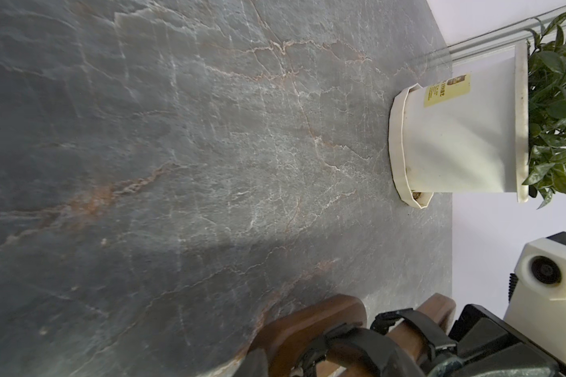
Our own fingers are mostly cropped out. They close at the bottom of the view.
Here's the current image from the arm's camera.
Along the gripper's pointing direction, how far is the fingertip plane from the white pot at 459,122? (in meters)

0.245 meters

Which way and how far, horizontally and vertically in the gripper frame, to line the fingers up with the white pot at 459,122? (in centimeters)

right: 15.1 centimeters, then up: 3.8 centimeters

